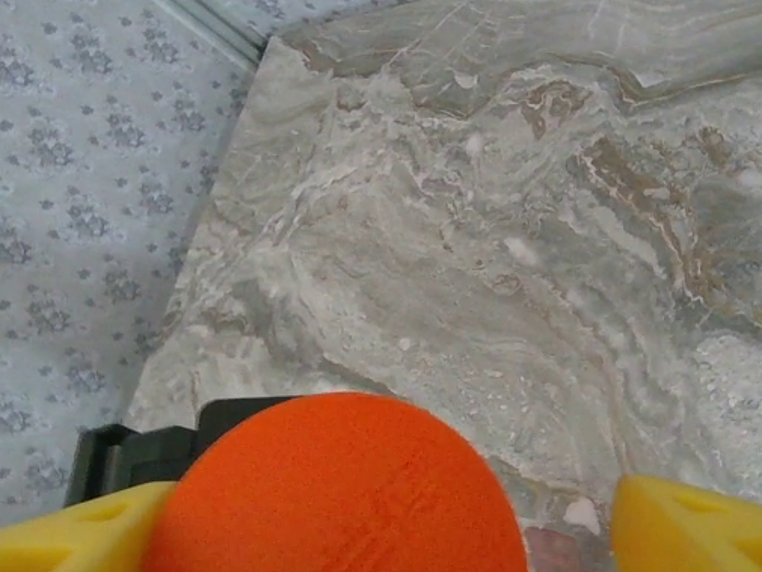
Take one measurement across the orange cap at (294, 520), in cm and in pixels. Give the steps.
Real size ≈ 4.5 cm
Opposite edges: (159, 520), (515, 520)
Size in the image = 515 - 159 = 356 px
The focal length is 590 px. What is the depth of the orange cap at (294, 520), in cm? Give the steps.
Distance from the camera = focal length × real size / size in the image = 590 × 4.5 / 356 = 7.5 cm
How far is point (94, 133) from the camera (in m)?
0.67
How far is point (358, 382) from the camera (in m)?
0.48
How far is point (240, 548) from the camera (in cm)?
7.1
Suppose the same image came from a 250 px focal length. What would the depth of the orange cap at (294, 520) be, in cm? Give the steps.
Distance from the camera = focal length × real size / size in the image = 250 × 4.5 / 356 = 3.2 cm
